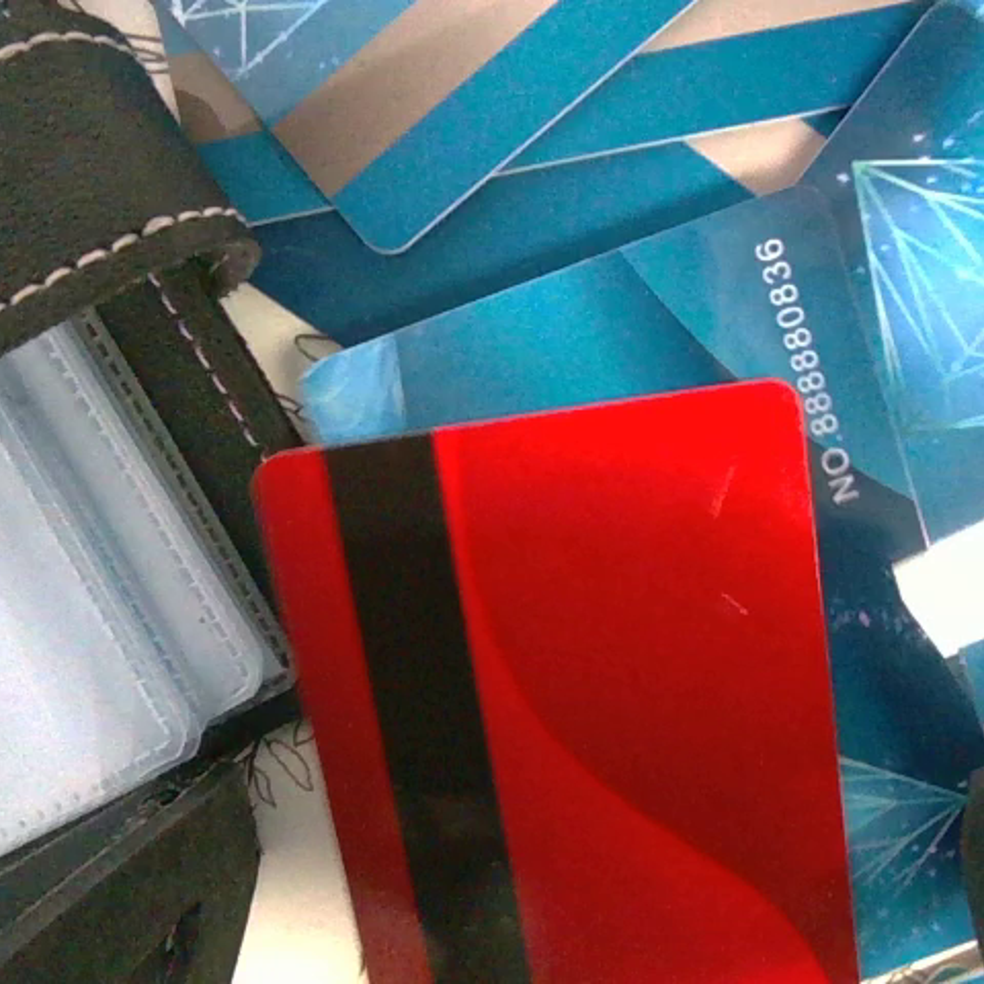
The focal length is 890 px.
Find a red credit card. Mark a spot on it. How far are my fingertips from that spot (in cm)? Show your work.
Where the fingertips would meet: pixel (611, 810), depth ≈ 9.5 cm
Red credit card: pixel (544, 568), depth ≈ 9.0 cm
Ahead = object depth − fingertip depth = 9.0 − 9.5 = -0.5 cm
Right of the fingertips ≈ -0.7 cm
Down from the fingertips ≈ -2.6 cm
Total distance = √(ahead² + right² + down²) = √((-0.5)² + (-0.7)² + (-2.6)²) = 2.7 cm
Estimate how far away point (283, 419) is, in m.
0.091
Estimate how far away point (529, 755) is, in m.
0.093
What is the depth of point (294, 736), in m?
0.097
